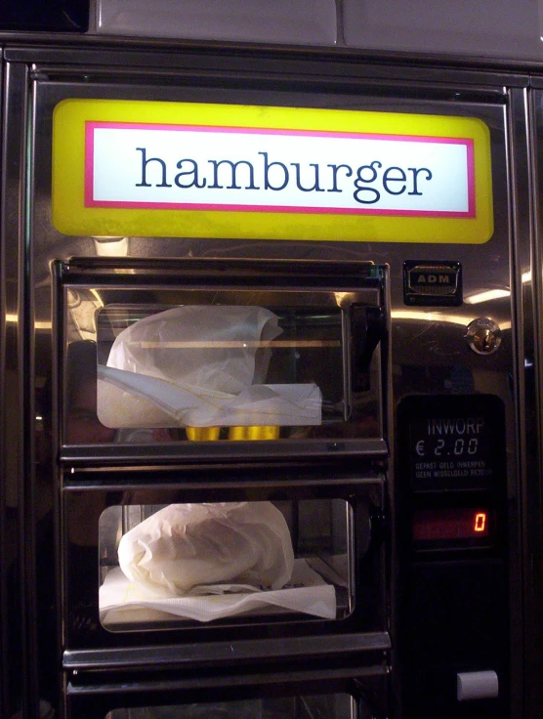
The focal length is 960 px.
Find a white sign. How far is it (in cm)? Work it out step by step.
Position in the image: (275, 169)
Edge pixels: (85, 160), (472, 178)
Size in the image = √((472 - 85)² + (178 - 160)²) = 387 px
Real size ≈ 24.0 cm
Distance from the camera = focal length · real size / size in the image = 960 · 24.0 / 387 = 59.5 cm
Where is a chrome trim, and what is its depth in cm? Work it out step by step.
Position in the image: (227, 653)
Edge pixels: (62, 661), (388, 641)
Size in the image = √((388 - 62)² + (661 - 641)²) = 327 px
Real size ≈ 19.4 cm
Distance from the camera = focal length · real size / size in the image = 960 · 19.4 / 327 = 57.0 cm
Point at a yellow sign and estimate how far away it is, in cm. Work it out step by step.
Position in the image: (268, 173)
Edge pixels: (53, 165), (490, 181)
Size in the image = √((490 - 53)² + (181 - 165)²) = 437 px
Real size ≈ 27.1 cm
Distance from the camera = focal length · real size / size in the image = 960 · 27.1 / 437 = 59.5 cm
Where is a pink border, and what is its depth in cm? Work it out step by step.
Position in the image: (270, 209)
Edge pixels: (85, 165), (472, 177)
Size in the image = √((472 - 85)² + (177 - 165)²) = 387 px
Real size ≈ 24.9 cm
Distance from the camera = focal length · real size / size in the image = 960 · 24.9 / 387 = 61.8 cm
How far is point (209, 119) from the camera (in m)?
0.592
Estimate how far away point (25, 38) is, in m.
0.580
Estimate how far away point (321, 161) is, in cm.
59.7
